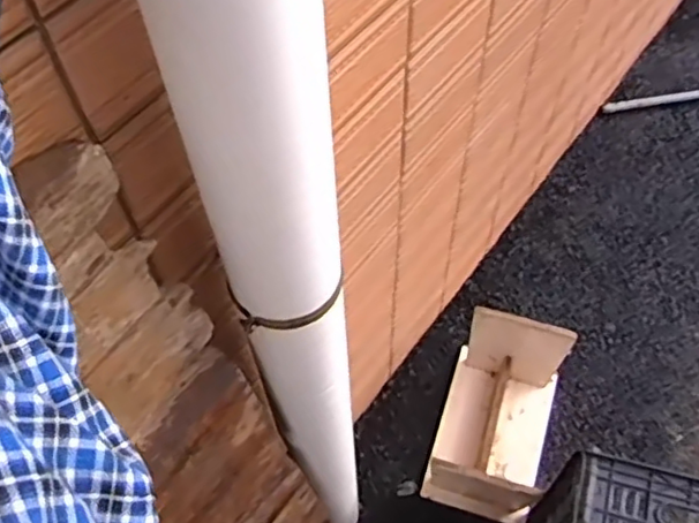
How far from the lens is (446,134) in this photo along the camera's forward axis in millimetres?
1079

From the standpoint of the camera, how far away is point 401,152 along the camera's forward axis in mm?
964

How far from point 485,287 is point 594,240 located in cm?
30.6

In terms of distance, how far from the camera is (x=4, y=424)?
0.515 feet

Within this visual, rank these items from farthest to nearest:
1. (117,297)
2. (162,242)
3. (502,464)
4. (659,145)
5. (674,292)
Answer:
(659,145) → (674,292) → (502,464) → (162,242) → (117,297)

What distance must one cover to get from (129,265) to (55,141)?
9.8cm

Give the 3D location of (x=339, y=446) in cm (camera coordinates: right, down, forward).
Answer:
(-1.4, 26.5, 98.8)

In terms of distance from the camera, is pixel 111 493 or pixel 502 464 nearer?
pixel 111 493

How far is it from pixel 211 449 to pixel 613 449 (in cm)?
102.4

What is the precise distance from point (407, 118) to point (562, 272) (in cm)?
89.2

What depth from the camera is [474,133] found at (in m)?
1.19

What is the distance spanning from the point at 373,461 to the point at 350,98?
88.1 cm

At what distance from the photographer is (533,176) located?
1.67 m

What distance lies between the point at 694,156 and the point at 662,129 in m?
0.11

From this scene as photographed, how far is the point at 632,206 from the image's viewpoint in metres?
1.75

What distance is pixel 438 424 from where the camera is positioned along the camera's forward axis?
4.804ft

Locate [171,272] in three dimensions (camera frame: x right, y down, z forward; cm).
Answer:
(-16.5, 1.1, 65.5)

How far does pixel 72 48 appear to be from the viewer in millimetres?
451

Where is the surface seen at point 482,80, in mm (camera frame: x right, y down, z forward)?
(200, -270, 1076)

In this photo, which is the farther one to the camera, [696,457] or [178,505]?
[696,457]

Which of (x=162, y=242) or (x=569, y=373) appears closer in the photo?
(x=162, y=242)

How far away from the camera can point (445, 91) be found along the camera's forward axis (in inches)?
38.76

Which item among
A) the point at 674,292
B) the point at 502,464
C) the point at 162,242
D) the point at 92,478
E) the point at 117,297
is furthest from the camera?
the point at 674,292
